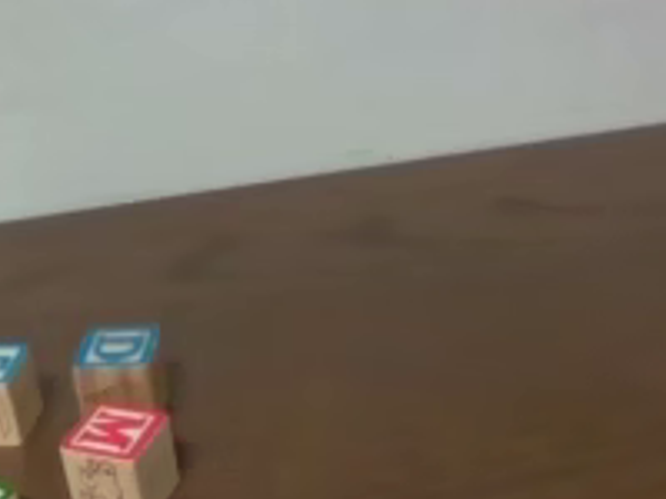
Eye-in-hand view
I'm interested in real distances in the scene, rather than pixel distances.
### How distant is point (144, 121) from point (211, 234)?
81 millimeters.

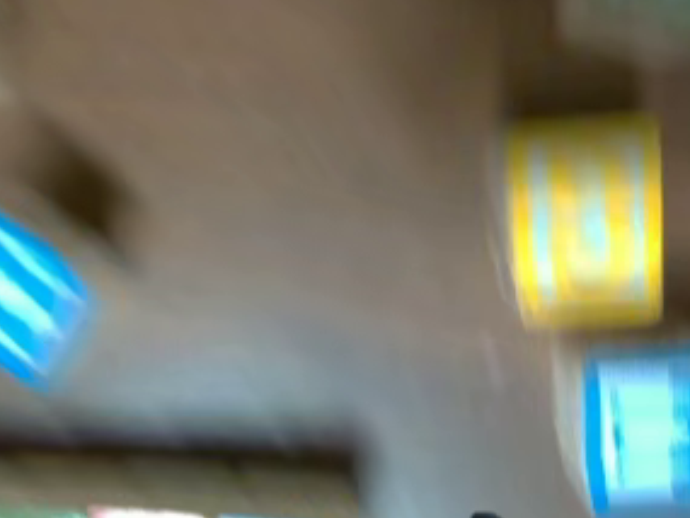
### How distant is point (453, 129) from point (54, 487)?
149 millimeters.

